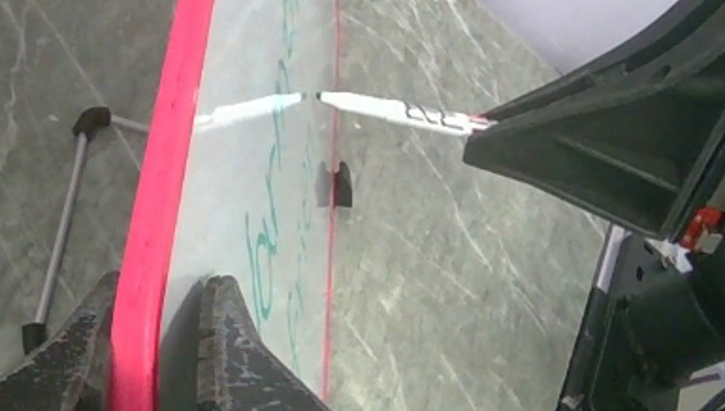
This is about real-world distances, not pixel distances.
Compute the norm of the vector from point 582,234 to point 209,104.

It comes to 56.7 centimetres.

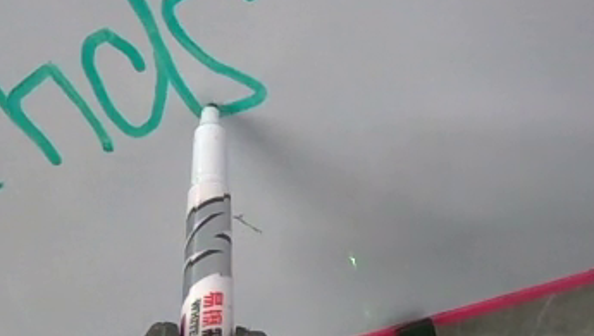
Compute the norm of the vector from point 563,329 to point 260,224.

It comes to 13.5 centimetres.

